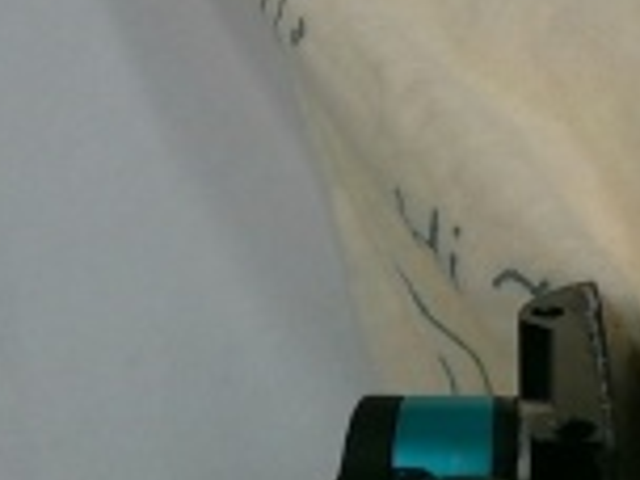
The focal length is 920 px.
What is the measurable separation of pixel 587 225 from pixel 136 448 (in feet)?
0.243

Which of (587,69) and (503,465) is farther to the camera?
(587,69)

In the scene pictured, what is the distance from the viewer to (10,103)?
0.191 meters

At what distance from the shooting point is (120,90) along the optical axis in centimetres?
18.3

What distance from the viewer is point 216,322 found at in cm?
14.7

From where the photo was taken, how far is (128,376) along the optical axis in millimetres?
148

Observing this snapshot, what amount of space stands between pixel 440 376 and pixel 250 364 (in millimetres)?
36

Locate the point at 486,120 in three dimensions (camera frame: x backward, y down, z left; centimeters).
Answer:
(-12.8, -1.7, -2.3)

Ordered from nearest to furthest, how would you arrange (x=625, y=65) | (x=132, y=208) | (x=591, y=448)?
1. (x=591, y=448)
2. (x=625, y=65)
3. (x=132, y=208)

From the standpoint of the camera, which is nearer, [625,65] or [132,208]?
[625,65]

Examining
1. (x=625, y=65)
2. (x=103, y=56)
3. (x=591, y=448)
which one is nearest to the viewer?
(x=591, y=448)

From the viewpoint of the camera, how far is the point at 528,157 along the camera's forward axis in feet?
0.394

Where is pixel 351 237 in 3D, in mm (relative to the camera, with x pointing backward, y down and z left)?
(-146, 0, -5)

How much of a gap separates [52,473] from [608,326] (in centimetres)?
8.7

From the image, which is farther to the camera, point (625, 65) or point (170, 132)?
point (170, 132)

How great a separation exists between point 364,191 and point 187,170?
0.116 ft

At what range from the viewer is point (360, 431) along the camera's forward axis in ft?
0.276

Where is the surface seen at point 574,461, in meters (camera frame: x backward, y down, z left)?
(-0.070, 0.018, -0.020)

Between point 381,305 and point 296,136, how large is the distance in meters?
0.039

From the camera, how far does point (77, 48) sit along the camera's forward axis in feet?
0.634

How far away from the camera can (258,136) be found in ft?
0.542

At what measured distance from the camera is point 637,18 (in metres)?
0.132

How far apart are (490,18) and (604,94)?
0.086 ft
